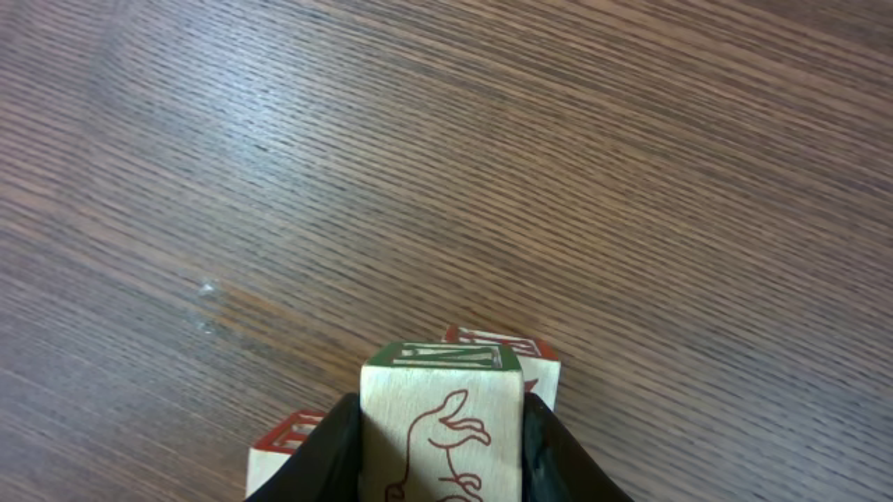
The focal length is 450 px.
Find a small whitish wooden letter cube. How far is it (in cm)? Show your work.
Pixel: (441, 389)
Opposite edges: (363, 421), (521, 421)
Span in the image = 521 - 363 = 158 px
Real span ≈ 2.9 cm
Depth = focal length * real span / span in the image = 450 * 2.9 / 158 = 8.3 cm
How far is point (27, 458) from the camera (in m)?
0.155
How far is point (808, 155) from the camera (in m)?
0.134
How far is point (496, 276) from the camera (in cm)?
14.2
